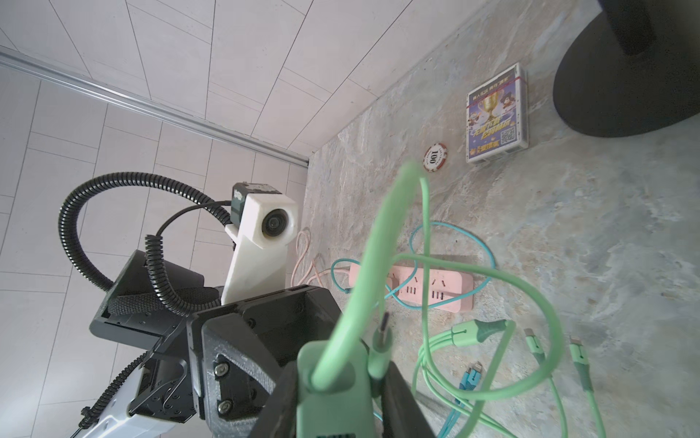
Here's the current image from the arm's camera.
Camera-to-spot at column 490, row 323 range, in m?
Around 0.265 metres

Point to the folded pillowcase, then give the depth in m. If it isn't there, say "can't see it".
can't see it

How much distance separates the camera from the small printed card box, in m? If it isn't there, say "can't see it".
Around 0.283 metres

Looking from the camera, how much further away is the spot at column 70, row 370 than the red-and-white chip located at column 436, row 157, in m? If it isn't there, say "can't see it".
Around 0.227 metres

